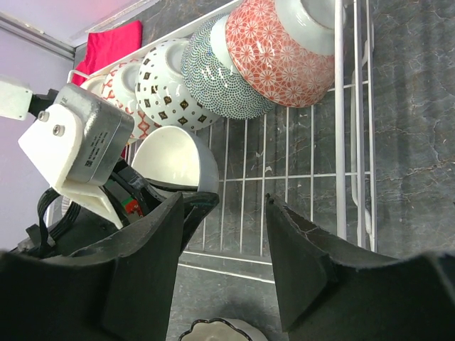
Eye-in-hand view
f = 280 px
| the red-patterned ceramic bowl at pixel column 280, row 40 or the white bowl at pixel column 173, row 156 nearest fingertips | The red-patterned ceramic bowl. |
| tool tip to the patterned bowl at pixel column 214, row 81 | 0.15 m. |
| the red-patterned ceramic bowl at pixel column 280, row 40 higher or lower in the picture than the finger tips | Higher. |
